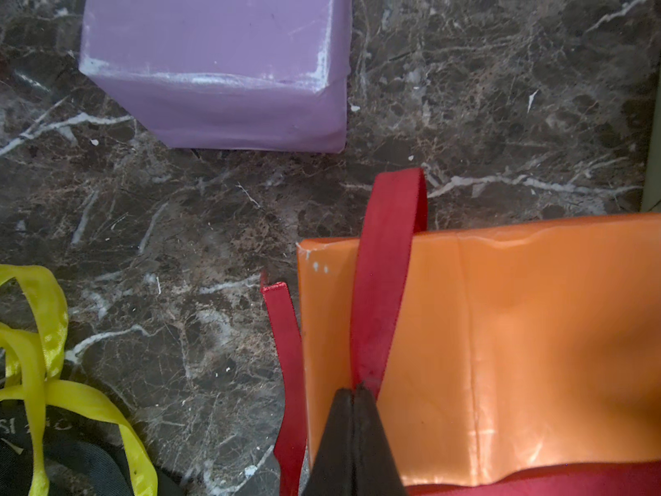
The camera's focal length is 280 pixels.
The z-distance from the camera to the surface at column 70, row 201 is 23.3 centimeters.
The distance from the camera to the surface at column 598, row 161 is 19.4 centimeters.
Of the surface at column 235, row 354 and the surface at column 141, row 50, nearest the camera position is the surface at column 141, row 50.
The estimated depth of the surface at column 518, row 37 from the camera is 20.5 centimeters.
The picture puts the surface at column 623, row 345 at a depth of 8.7 centimeters.
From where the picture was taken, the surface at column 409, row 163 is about 20.8 centimeters away.
